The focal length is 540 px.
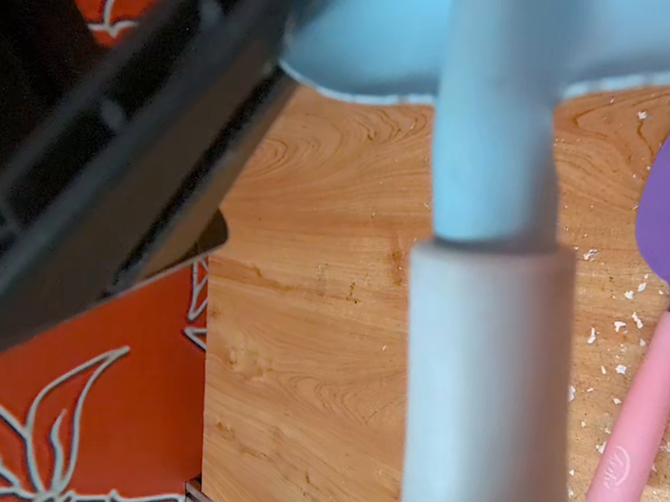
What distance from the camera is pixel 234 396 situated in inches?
24.87

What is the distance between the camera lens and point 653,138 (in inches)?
10.23

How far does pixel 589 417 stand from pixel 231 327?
436 mm

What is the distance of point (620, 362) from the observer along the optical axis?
0.876ft

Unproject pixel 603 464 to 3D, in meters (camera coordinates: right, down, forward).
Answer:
(0.132, 0.099, 0.238)

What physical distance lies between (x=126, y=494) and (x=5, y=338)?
27.28 inches

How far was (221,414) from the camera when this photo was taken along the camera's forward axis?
2.158ft

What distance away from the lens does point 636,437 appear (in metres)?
0.230

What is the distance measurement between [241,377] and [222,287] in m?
0.098

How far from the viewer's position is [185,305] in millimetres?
725

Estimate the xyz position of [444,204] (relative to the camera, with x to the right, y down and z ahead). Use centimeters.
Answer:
(1.3, -0.5, 6.5)

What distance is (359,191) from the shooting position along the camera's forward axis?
46.3 centimetres

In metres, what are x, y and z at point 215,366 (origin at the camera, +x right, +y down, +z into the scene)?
(-0.127, 0.125, 0.669)

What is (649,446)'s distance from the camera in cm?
22.7

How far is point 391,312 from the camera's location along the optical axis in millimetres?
426
